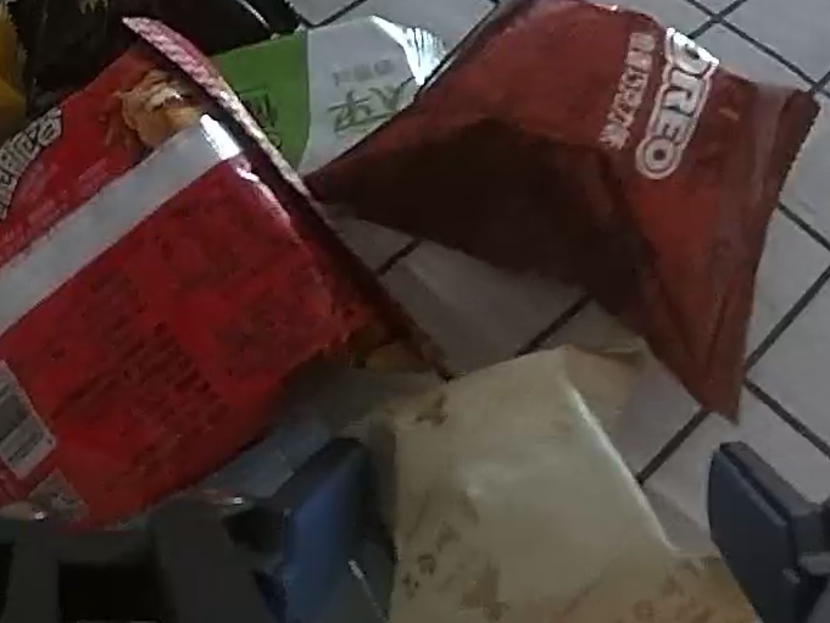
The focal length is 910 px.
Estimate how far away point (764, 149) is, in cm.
19.4
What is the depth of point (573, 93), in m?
0.173
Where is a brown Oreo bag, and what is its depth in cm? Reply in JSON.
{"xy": [586, 148], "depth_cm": 16.9}
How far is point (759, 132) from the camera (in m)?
0.191
